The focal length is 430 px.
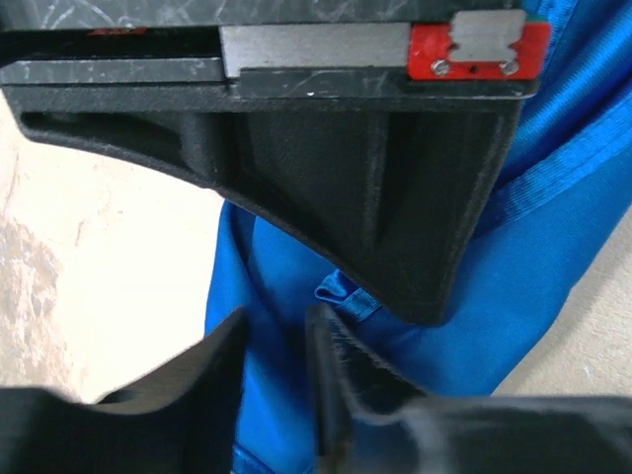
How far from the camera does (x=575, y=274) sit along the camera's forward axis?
11.3cm

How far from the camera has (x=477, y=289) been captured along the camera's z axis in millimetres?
123

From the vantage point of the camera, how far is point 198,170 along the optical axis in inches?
3.54

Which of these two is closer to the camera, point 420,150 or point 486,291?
point 420,150

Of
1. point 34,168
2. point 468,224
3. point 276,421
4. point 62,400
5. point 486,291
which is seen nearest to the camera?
point 62,400

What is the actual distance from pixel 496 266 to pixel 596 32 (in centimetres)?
6.3

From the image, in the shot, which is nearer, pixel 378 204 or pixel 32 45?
pixel 32 45

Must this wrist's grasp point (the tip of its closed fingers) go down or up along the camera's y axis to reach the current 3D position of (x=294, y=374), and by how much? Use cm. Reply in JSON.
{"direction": "down", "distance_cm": 2.3}

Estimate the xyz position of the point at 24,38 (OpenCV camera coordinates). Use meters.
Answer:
(-0.049, -0.034, 0.070)

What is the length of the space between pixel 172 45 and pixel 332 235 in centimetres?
5.8

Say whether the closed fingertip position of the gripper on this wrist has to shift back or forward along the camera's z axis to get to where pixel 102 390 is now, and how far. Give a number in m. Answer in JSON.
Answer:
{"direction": "forward", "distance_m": 0.094}

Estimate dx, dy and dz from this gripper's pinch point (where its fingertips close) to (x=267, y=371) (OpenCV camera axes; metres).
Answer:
(-0.006, 0.021, 0.002)

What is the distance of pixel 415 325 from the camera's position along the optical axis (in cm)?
12.9

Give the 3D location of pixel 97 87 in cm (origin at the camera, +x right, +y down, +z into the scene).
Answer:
(-3.9, -2.7, 7.5)

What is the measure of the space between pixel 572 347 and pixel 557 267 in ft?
0.106

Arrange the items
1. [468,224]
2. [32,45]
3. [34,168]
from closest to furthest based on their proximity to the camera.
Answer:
[32,45] < [468,224] < [34,168]

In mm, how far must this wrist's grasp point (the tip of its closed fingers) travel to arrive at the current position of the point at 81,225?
159

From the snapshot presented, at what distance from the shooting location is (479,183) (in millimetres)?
87

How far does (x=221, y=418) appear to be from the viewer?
0.288ft

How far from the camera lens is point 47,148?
0.252 m

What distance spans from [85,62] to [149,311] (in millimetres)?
168

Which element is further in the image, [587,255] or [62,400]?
[587,255]

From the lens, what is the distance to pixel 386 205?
0.332 feet

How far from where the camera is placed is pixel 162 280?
21.1 centimetres

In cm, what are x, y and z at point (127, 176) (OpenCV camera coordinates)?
(-9.8, -3.2, 21.8)

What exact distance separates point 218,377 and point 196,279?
0.115 metres

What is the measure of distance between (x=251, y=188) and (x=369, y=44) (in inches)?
1.84
